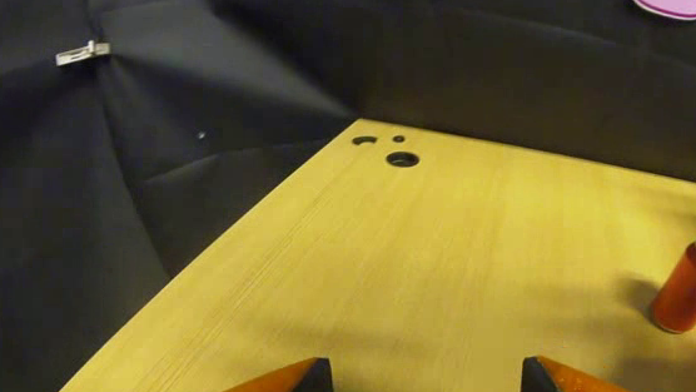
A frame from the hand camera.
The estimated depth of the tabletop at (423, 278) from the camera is 40.5 centimeters.
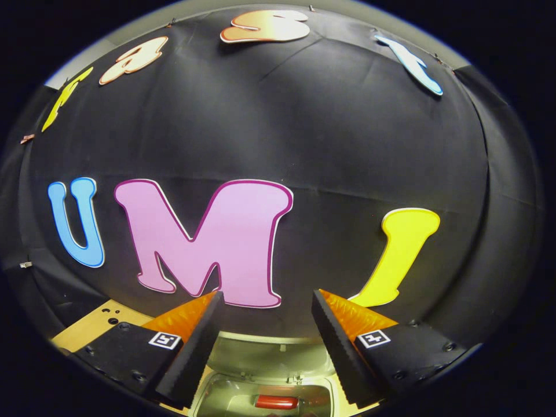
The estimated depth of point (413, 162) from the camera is 25.8 centimeters.
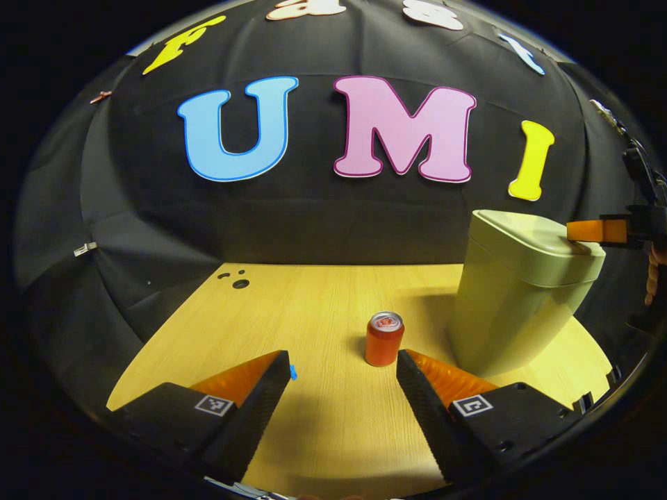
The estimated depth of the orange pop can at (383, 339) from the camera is 31.0 centimeters.
